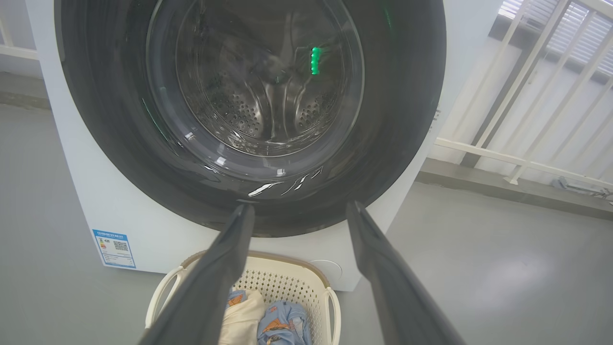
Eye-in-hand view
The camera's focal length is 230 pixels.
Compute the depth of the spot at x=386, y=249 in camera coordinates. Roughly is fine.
Around 8 centimetres.
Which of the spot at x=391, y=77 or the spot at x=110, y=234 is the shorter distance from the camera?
I'd say the spot at x=391, y=77.
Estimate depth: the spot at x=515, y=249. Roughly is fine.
Close to 100 centimetres.
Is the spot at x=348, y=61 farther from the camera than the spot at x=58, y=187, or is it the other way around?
The spot at x=58, y=187 is further away.
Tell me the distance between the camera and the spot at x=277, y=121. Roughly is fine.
Maybe 41 centimetres.
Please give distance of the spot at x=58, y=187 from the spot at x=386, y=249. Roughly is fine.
I'd say 104 centimetres.
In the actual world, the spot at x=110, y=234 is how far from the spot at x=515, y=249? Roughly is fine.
143 centimetres
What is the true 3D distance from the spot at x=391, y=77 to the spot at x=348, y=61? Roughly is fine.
Roughly 6 centimetres in a straight line.
